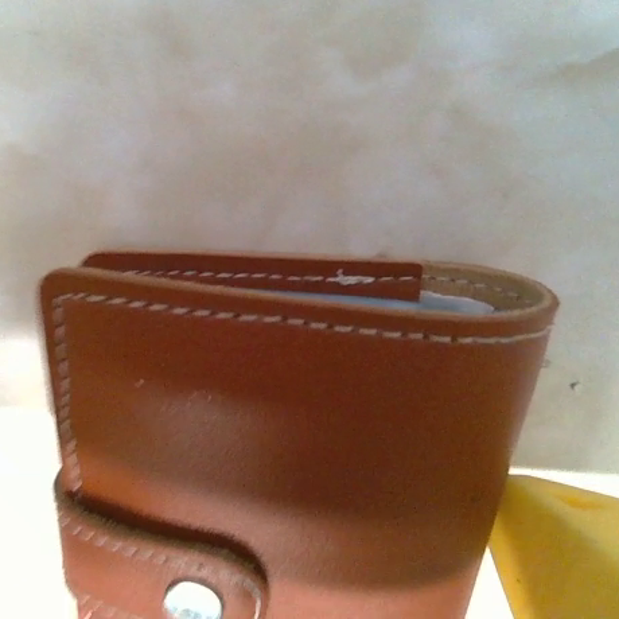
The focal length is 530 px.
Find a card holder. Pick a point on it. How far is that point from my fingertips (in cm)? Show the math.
Where the fingertips would meet: at (237, 501), depth ~ 9.3 cm
Card holder: at (302, 417), depth ~ 7.4 cm
Forward = object depth - fingertip depth = 7.4 - 9.3 = -1.9 cm
Right of the fingertips ~ 0.9 cm
Down from the fingertips ~ -1.9 cm
Straight-line distance = sqrt(forward**2 + right**2 + down**2) = sqrt((-1.9)**2 + 0.9**2 + (-1.9)**2) = 2.8 cm
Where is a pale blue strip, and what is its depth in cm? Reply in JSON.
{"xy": [463, 300], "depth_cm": 8.3}
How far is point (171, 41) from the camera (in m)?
0.079
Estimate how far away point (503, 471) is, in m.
0.081
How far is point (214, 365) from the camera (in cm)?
7.4
